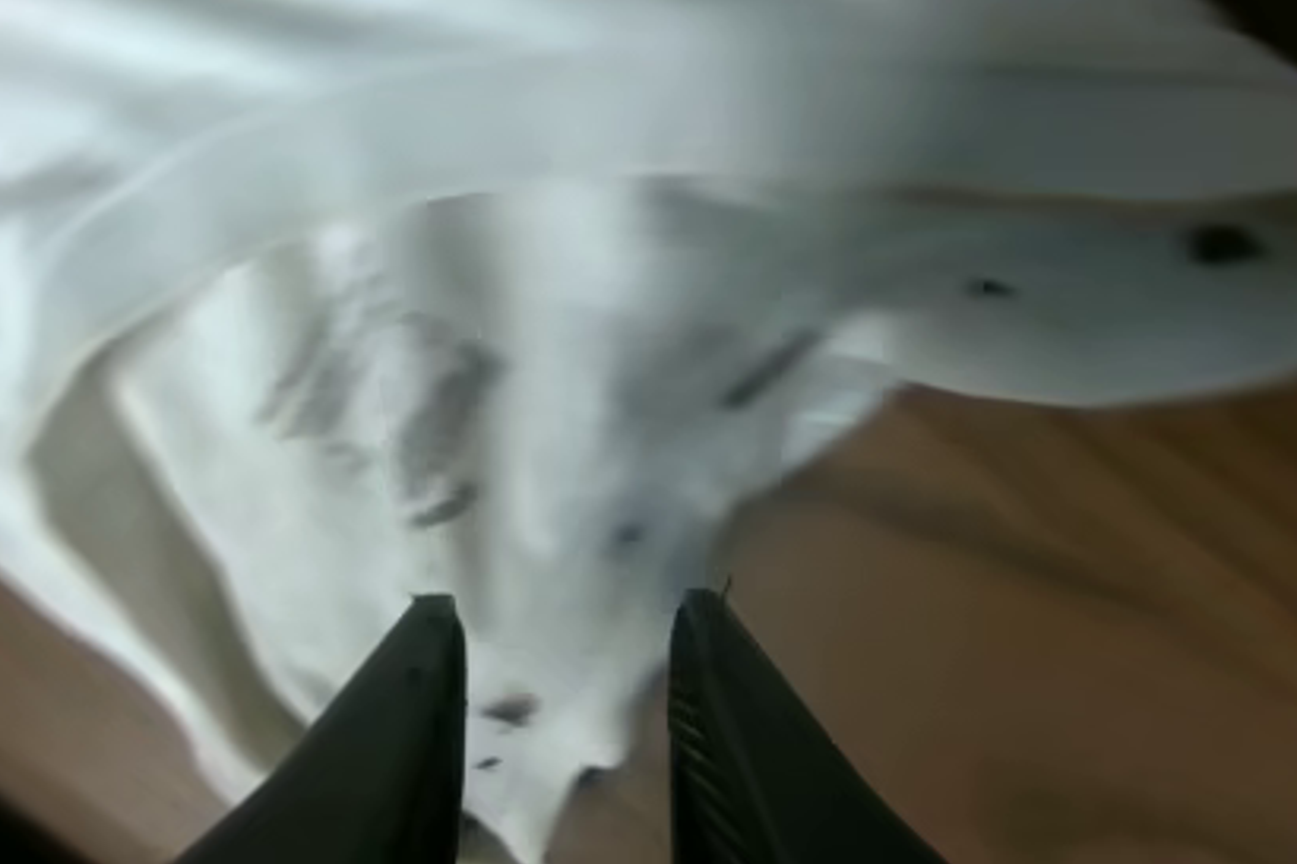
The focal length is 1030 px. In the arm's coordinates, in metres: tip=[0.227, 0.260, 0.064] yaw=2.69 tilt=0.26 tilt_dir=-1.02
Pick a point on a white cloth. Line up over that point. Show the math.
White cloth: at (526, 106)
Where the gripper would land: (669, 396)
Error right in the picture ≈ -0.021 m
Error up in the picture ≈ 0.045 m
Picture right, in the arm's axes = (cos(yaw), sin(yaw)) = (cos(2.69), sin(2.69)) = (-0.900, 0.436)
Picture up, in the arm's axes = (-sin(yaw), cos(yaw)) = (-0.436, -0.900)
Move = error right × picture right + error up × picture up = -0.021 × (-0.900, 0.436) + 0.045 × (-0.436, -0.900) = (-0.001, -0.050) m
New position = tip + move = (0.227, 0.260) + (-0.001, -0.050) = (0.226, 0.210) m
Length of the move = √((-0.001)² + (-0.050)²) = 0.050 m
Lined up to begin with (within 0.02 m)? 0.050 ≥ 0.02, so no
